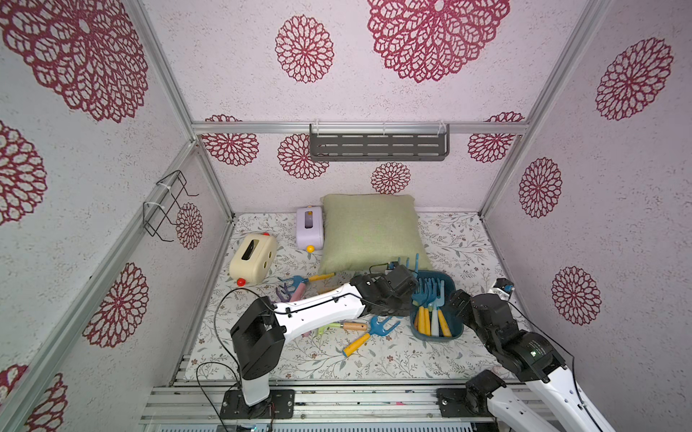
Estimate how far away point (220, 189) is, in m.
1.152
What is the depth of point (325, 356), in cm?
84.4
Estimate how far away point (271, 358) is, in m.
0.462
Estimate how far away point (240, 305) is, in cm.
95.5
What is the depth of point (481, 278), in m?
1.027
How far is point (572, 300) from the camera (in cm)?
80.3
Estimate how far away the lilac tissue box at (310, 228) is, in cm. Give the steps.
Endpoints: (296, 228), (323, 228)
Real span ≈ 10.8 cm
Apparent span = 323 - 296 = 27 px
Focal length ≈ 270 px
Distance = focal length · real span / apparent span = 270 · 10.8 / 27 = 108.0 cm
